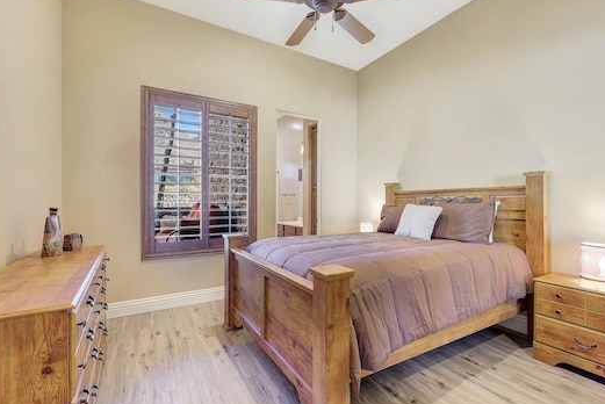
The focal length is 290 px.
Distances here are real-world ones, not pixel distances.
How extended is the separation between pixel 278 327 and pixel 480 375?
1437mm

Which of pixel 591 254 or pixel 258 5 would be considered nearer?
pixel 591 254

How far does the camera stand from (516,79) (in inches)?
104

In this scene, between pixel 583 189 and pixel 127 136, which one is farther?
pixel 127 136

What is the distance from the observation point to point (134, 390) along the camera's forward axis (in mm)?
1894

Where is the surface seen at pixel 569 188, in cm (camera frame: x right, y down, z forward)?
(223, -11, 226)

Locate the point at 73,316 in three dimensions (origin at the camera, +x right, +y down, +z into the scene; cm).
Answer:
(-77, 39, 104)

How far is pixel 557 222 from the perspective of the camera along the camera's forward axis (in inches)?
91.6

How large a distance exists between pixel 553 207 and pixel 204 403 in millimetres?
3028

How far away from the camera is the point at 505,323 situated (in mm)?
2666

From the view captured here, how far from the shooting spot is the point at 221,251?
355 centimetres

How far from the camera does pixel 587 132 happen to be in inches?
85.2

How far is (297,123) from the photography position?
6811mm

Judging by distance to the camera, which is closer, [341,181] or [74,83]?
[74,83]

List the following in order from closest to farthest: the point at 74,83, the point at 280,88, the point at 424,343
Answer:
the point at 424,343 < the point at 74,83 < the point at 280,88

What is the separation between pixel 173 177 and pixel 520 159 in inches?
140

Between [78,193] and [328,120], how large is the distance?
3.21 meters

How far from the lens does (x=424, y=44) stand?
11.7 feet

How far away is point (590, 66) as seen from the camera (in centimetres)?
215

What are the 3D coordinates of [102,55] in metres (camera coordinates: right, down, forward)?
(-1.97, -1.47, 3.05)

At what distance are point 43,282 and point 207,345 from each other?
145 cm

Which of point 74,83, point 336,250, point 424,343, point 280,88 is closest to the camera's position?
point 424,343

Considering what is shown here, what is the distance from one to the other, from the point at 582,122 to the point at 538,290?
140 cm
